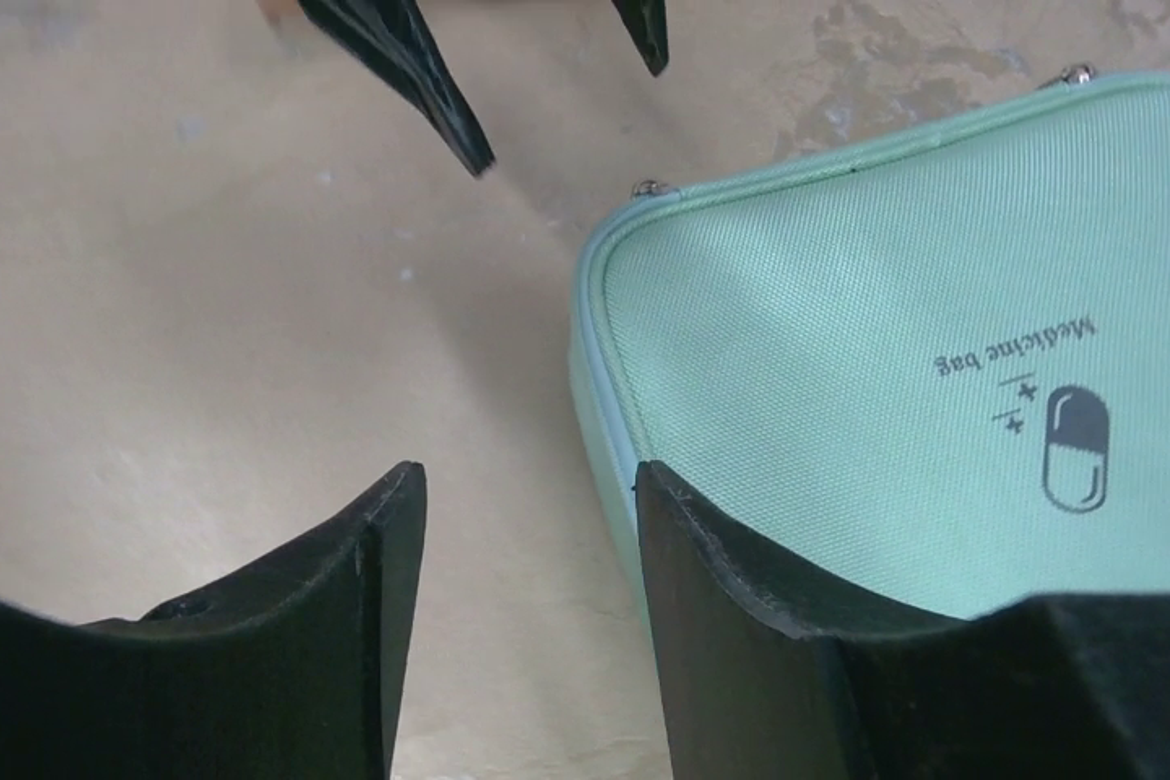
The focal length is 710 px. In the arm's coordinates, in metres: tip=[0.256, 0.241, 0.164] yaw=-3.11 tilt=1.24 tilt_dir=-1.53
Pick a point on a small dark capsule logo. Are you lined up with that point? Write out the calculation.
Small dark capsule logo: pixel (1078, 413)
Going straight down, the gripper lands at: (544, 563)
Offset right in the picture: about 0.164 m
Offset up in the picture: about 0.032 m
Picture right, in the arm's axes = (cos(yaw), sin(yaw)) = (cos(-3.11), sin(-3.11)) = (-1.000, -0.032)
Picture up, in the arm's axes = (-sin(yaw), cos(yaw)) = (0.032, -1.000)
Move = offset right * picture right + offset up * picture up = 0.164 * (-1.000, -0.032) + 0.032 * (0.032, -1.000) = (-0.163, -0.037) m
Target = tip + move = (0.256, 0.241) + (-0.163, -0.037) = (0.093, 0.204) m
Distance to move = sqrt((-0.163)^2 + (-0.037)^2) = 0.167 m
Lined up (within 0.02 m)? 0.167 >= 0.02, so no
